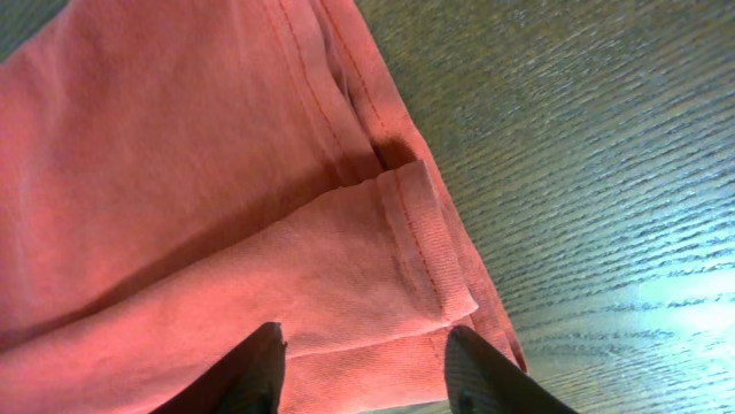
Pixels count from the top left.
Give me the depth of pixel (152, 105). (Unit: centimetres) 14.1
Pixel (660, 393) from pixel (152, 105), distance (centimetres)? 20.9
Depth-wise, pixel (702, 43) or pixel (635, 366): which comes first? pixel (702, 43)
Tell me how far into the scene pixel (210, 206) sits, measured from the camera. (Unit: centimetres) 14.7
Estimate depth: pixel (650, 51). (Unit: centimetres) 10.2
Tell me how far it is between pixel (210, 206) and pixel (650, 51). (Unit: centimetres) 15.3
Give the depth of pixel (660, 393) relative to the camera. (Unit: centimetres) 12.5
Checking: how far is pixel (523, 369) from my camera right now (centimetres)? 13.3
